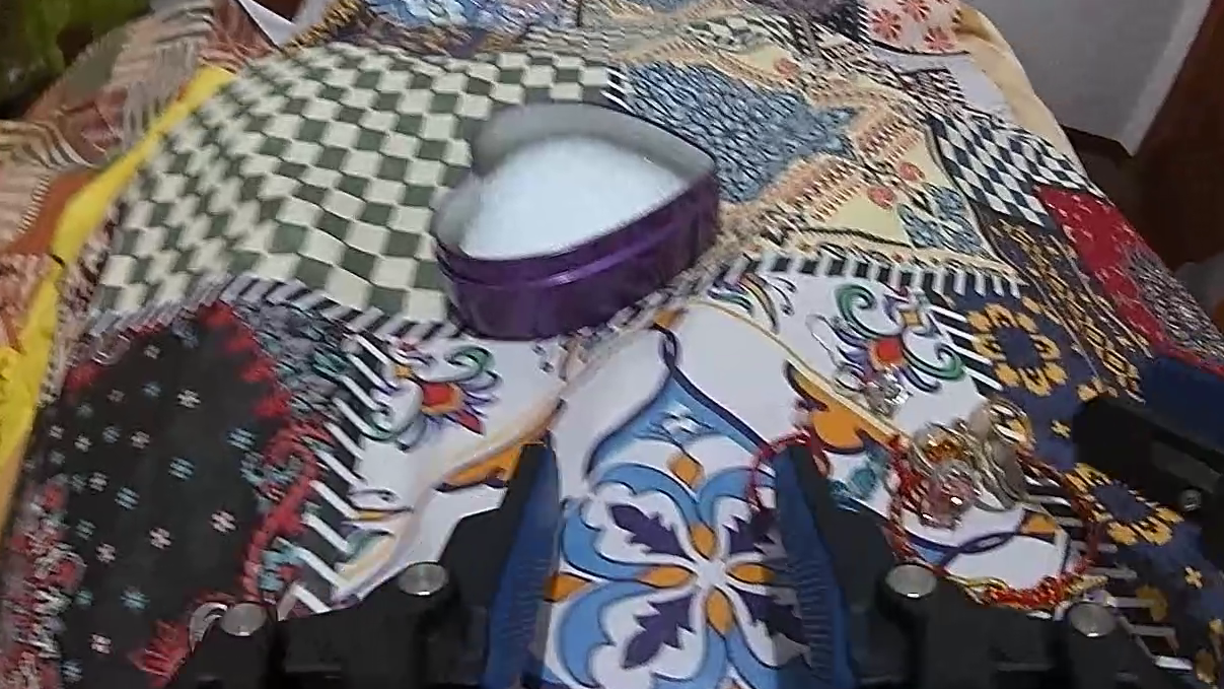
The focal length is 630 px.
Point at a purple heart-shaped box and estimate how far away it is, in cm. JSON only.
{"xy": [566, 289], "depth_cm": 19.2}
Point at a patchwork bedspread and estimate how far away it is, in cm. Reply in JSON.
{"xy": [273, 418], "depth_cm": 15.3}
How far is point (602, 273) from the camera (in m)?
0.194
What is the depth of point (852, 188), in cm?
24.5
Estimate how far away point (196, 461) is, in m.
0.138
